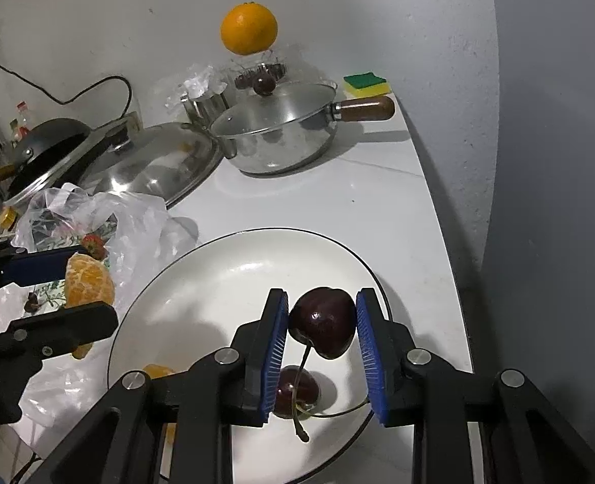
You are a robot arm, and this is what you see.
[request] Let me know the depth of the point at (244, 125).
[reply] I'd estimate 390 mm.
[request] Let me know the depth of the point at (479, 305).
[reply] I'd estimate 618 mm.
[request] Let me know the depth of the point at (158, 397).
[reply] I'd estimate 70 mm.
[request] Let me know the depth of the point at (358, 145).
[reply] I'd estimate 375 mm.
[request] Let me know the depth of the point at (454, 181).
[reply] I'd estimate 679 mm.
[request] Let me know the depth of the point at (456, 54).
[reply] I'd estimate 480 mm.
